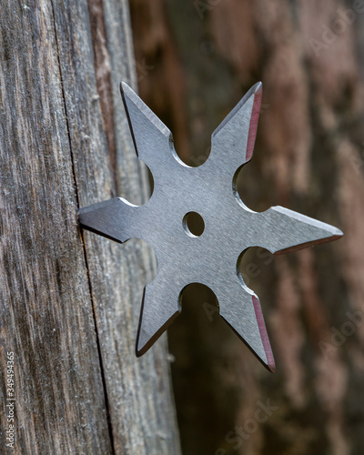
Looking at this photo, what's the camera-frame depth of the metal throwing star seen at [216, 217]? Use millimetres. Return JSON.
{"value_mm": 232}

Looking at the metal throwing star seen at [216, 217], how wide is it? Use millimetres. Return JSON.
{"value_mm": 100}

